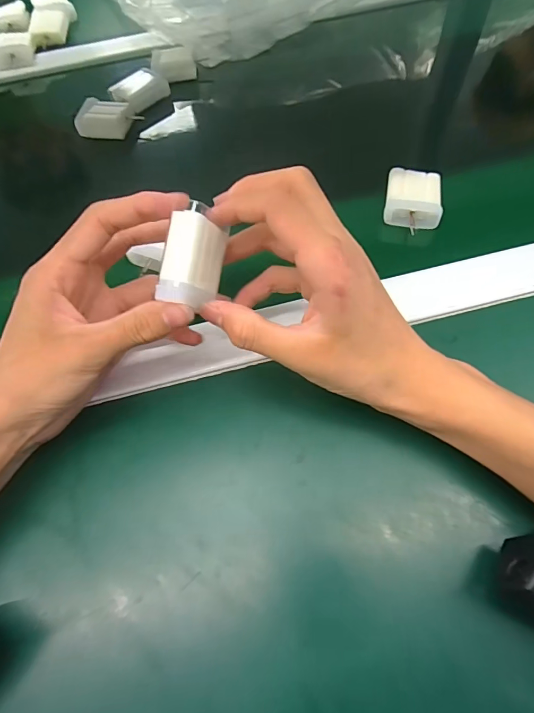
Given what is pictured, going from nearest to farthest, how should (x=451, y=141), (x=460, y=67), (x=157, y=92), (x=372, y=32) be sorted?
1. (x=157, y=92)
2. (x=372, y=32)
3. (x=460, y=67)
4. (x=451, y=141)

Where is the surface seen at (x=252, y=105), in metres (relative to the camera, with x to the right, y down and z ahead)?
(-0.020, -0.351, 0.564)

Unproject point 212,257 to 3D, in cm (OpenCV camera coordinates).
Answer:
(-3.0, -5.4, 22.0)

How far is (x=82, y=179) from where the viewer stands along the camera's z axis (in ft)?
3.341

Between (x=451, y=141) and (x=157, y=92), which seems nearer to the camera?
(x=157, y=92)

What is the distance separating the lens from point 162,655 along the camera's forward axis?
20.7cm

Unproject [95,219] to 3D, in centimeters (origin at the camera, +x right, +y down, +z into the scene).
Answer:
(-8.9, -7.2, 21.0)

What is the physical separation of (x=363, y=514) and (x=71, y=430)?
0.601 feet

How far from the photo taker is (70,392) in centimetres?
21.0

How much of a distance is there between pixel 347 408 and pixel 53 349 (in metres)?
0.167

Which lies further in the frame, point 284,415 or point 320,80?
point 320,80

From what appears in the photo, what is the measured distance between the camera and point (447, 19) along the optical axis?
0.559 m

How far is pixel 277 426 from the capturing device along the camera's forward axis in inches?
10.01

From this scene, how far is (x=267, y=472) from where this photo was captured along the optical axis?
245mm

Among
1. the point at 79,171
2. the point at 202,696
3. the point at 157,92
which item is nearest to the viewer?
the point at 202,696

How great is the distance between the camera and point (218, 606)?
216 mm

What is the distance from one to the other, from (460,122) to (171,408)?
127.7 centimetres

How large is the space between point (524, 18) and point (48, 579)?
36.01 inches

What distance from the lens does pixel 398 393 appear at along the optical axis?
0.688 ft

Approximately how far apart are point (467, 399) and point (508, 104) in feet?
3.877

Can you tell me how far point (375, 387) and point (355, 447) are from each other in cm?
4.9

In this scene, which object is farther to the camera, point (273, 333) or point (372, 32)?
point (372, 32)

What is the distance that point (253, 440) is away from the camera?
0.833 ft
